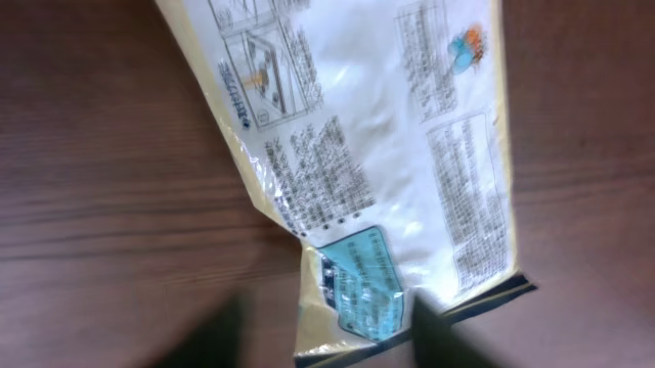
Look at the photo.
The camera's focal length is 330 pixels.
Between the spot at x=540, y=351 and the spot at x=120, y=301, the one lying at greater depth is the spot at x=540, y=351.
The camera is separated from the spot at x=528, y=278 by 9.3 inches.
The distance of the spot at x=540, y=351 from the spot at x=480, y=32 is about 11.0 inches.
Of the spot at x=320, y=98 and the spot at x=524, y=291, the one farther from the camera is the spot at x=524, y=291.
